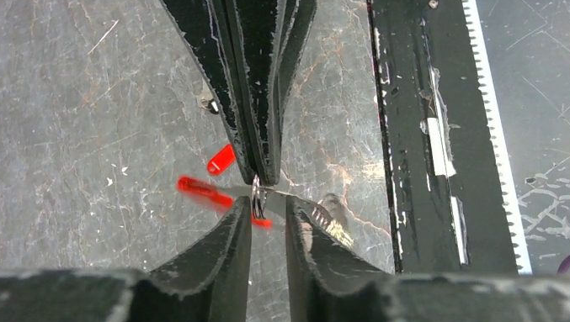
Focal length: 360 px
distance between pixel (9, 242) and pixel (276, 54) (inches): 20.8
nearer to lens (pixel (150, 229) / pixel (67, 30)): pixel (150, 229)
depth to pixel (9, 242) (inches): 18.3
